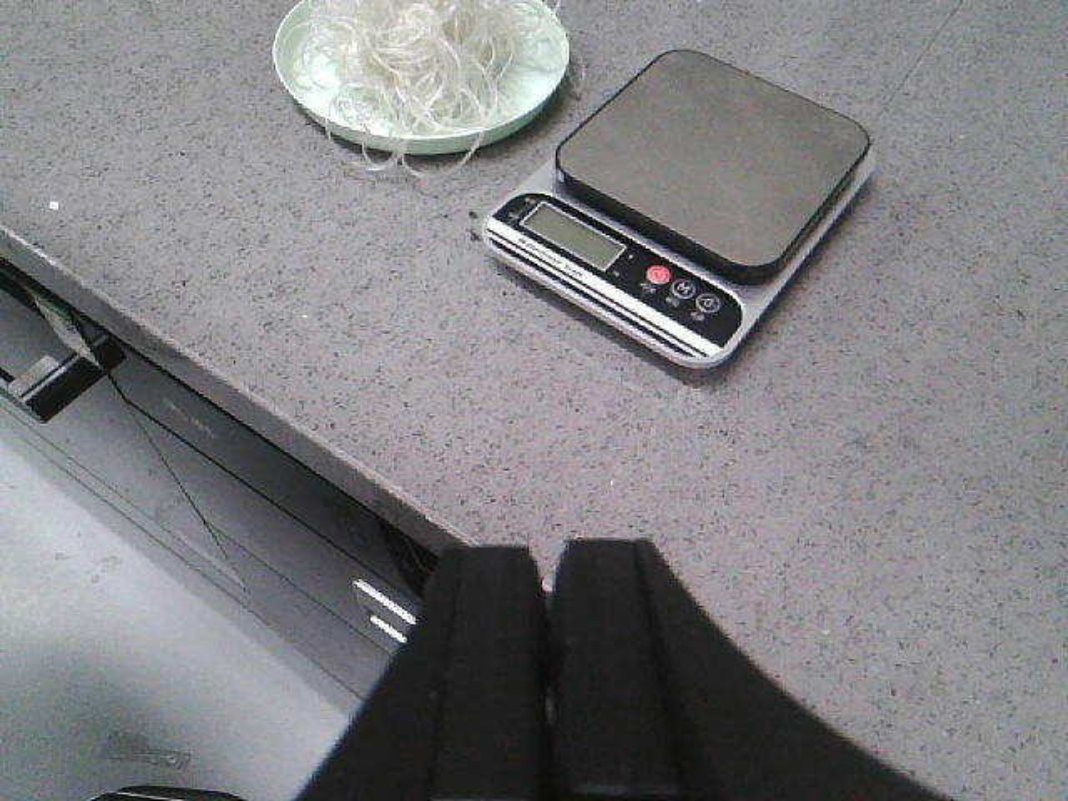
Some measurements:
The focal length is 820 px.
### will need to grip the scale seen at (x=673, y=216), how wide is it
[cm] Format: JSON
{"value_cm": 14.2}

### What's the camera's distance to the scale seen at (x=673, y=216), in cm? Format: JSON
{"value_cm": 42.0}

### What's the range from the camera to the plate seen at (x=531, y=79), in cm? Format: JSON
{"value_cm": 51.8}

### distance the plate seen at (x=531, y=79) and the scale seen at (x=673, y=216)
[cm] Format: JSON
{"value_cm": 16.1}

